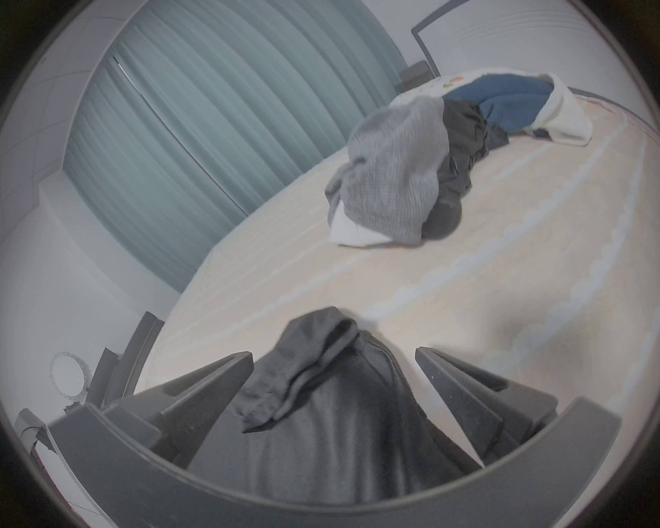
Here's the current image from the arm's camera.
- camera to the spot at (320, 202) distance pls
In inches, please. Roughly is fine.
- 17 in
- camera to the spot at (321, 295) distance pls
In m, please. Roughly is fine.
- 0.21 m
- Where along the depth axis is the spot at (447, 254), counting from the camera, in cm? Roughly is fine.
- 15 cm
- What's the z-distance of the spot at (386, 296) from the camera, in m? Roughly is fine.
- 0.16 m
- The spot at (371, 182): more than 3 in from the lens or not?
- yes
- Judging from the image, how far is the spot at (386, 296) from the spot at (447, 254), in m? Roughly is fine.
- 0.07 m
